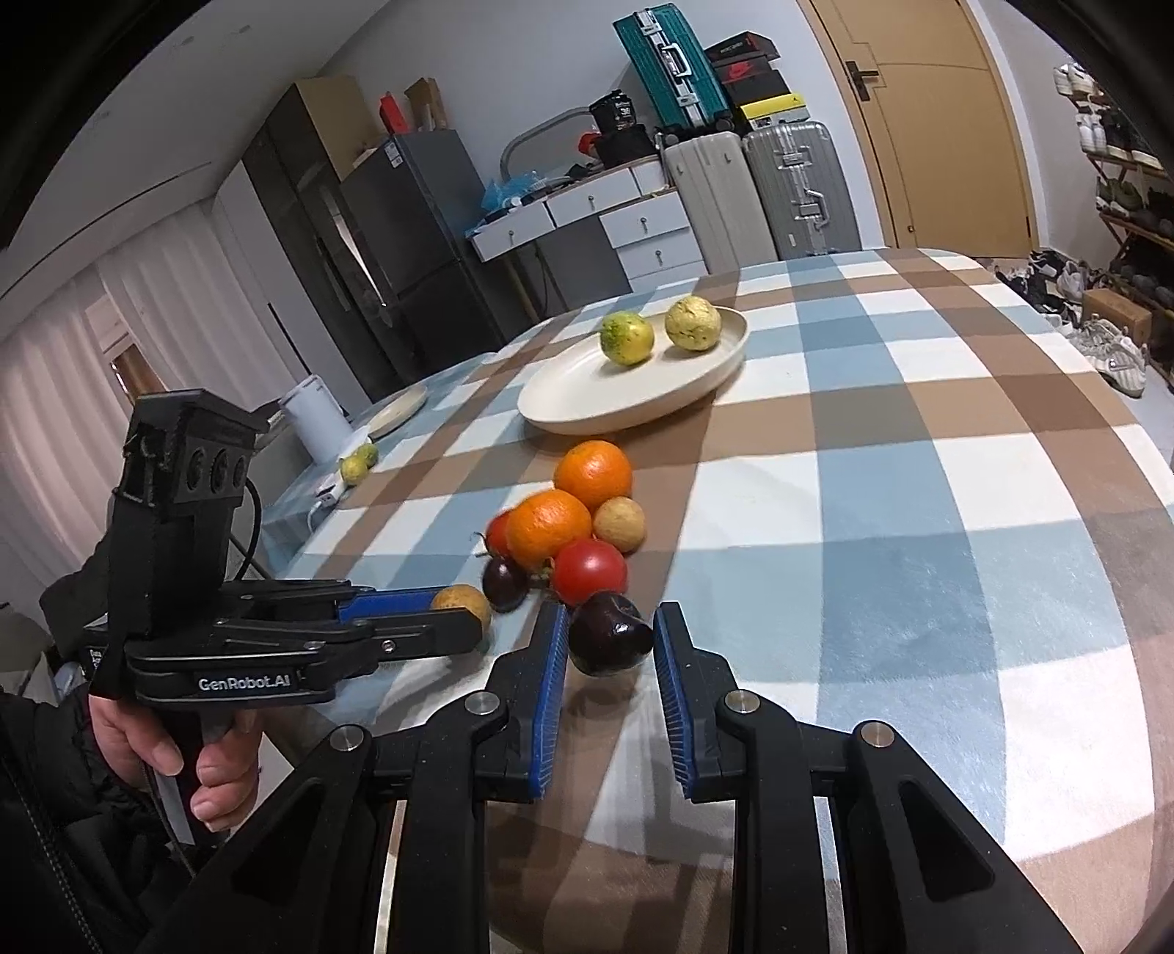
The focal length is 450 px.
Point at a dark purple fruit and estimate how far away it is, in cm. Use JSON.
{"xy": [609, 637], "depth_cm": 12.0}
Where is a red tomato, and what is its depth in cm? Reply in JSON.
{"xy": [588, 568], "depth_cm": 18.6}
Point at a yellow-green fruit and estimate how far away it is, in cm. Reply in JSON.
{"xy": [690, 323], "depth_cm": 34.3}
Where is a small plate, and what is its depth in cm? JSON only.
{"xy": [580, 392], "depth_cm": 39.4}
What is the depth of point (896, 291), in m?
0.344
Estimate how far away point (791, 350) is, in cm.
32.1
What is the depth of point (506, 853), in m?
0.123
